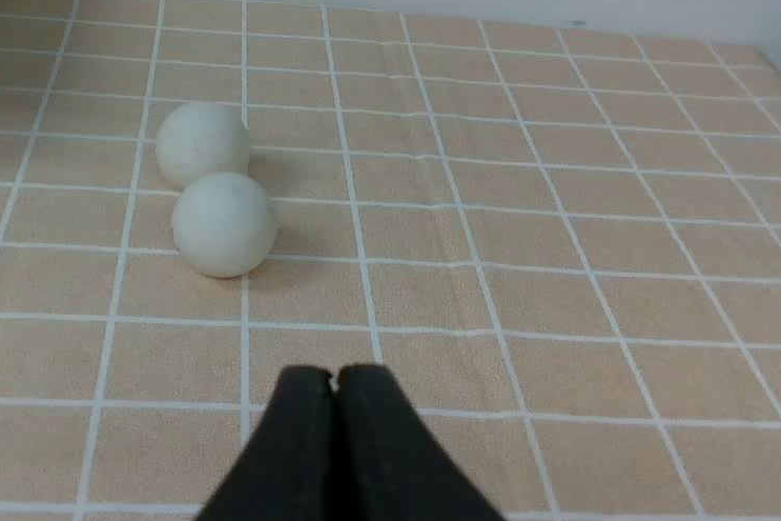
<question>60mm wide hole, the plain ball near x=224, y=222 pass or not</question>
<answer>yes</answer>
